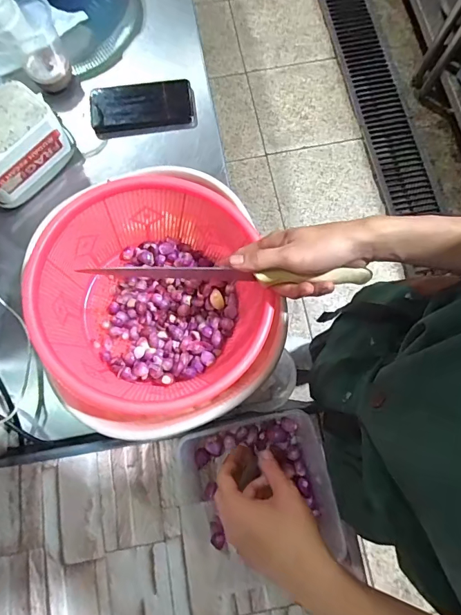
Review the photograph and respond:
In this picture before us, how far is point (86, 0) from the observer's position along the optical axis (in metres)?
0.659

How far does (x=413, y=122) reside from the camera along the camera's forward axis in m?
1.587

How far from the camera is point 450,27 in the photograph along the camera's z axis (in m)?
1.385

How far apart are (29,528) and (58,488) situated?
53mm

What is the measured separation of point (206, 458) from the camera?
50.0 cm

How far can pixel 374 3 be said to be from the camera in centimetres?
168.8

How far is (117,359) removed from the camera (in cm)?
50.4

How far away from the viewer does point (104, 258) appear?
532 millimetres

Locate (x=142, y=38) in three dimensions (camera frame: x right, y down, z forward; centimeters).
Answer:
(-16.1, -48.8, 68.4)

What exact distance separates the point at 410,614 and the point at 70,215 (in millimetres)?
482

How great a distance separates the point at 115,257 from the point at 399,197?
132.8 cm

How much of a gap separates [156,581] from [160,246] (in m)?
0.411

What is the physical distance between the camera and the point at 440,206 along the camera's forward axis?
1.525 metres

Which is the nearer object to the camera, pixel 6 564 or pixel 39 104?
pixel 6 564

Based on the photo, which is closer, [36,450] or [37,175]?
[36,450]

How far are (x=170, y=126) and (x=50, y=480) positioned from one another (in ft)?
1.788

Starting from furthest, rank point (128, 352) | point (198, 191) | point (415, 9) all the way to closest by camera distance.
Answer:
point (415, 9)
point (128, 352)
point (198, 191)

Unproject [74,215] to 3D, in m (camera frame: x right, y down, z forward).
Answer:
(-0.173, -0.103, 0.428)

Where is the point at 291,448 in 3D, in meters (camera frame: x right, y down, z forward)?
(0.076, 0.175, 0.505)

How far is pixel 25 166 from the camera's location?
1.857 feet

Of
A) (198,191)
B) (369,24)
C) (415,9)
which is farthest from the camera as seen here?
(369,24)

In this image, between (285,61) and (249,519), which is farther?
(285,61)

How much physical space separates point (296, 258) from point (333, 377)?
0.529 ft
